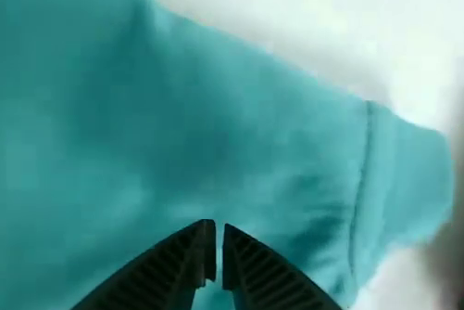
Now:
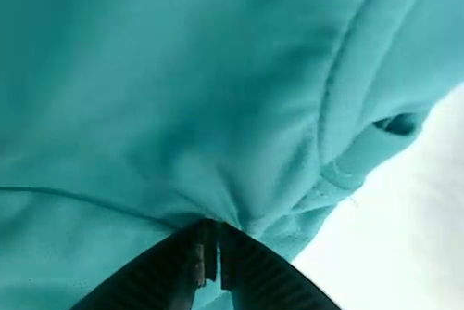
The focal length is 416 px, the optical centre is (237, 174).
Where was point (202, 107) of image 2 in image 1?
hidden
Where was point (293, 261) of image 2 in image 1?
out of view
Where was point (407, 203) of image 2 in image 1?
out of view
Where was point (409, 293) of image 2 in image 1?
out of view
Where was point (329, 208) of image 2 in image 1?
out of view
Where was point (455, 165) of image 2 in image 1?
[391, 301]
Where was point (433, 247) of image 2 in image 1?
out of view
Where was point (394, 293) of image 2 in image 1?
out of view
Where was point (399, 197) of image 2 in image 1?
out of view
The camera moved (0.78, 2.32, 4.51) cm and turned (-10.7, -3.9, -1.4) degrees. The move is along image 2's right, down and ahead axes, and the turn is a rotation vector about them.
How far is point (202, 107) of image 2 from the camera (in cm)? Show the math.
Same point in image 1: hidden, so can't triangulate
Depth ≈ 12.2 cm
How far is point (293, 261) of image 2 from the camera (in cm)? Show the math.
Same point in image 1: out of view, so can't triangulate
Depth ≈ 14.0 cm
